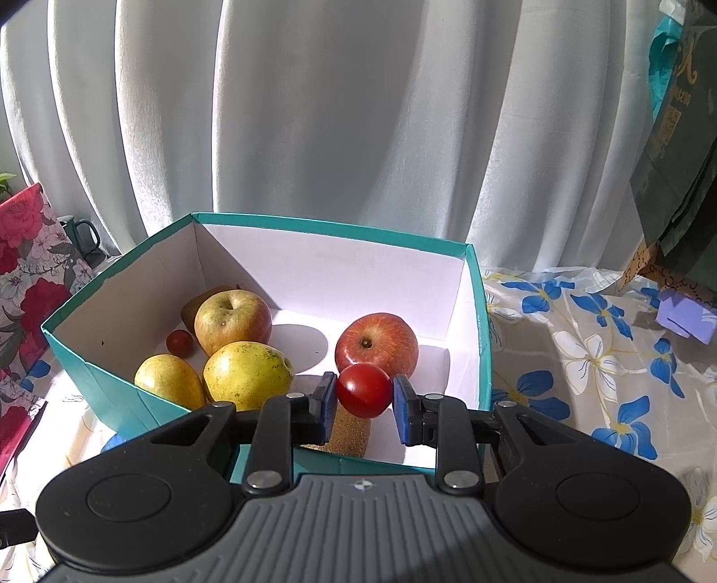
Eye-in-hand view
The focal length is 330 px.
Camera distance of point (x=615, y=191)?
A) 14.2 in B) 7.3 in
A)
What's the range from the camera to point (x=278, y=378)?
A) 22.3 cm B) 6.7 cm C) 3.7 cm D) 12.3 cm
A)
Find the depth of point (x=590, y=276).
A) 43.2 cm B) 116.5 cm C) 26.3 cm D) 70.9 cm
A)
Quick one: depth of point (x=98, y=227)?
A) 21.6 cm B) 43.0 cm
B)
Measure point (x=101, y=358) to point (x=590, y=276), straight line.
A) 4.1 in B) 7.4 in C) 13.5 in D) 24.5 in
D)
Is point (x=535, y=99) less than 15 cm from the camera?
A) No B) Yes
A)
